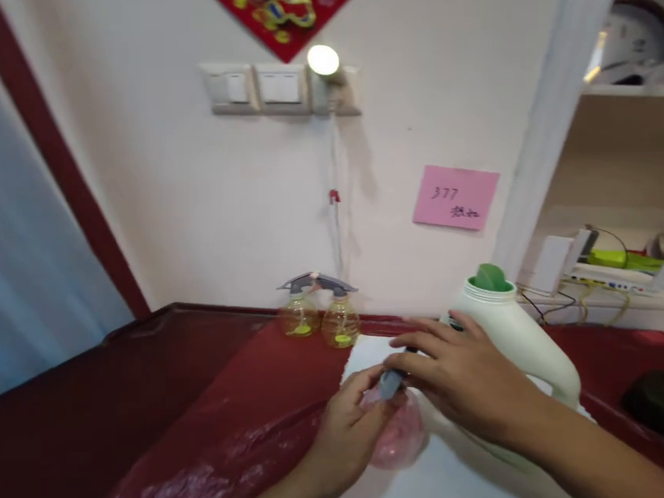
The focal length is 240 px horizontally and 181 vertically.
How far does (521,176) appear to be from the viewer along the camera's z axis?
0.391 meters

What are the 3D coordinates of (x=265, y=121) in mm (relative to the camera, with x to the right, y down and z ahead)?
(-107, -291, 474)

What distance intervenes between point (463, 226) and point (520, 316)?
0.276 metres

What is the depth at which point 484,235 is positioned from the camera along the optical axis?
17.60 inches

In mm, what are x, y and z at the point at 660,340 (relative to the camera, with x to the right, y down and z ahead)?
(750, 276, 411)

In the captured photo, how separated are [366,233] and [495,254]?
276 mm

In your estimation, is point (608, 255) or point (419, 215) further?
point (608, 255)

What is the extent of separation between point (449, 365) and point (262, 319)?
21.05 inches

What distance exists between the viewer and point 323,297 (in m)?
0.616

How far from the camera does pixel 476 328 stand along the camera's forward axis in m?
0.217

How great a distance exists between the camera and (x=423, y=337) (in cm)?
21.6

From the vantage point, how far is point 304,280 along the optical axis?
0.529m

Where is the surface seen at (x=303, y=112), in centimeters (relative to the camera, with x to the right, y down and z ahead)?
(-4.2, -30.0, 44.3)

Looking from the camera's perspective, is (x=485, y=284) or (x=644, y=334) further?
(x=644, y=334)

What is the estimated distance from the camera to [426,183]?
442 millimetres

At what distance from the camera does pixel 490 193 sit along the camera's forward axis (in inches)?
16.40

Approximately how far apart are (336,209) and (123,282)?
0.582 metres

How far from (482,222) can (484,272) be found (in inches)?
9.72

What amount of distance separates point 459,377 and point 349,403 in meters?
0.127

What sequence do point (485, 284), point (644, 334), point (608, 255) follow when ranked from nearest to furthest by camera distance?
1. point (485, 284)
2. point (644, 334)
3. point (608, 255)

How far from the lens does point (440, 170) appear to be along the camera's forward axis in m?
0.427

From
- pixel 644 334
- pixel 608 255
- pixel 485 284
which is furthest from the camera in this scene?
pixel 608 255
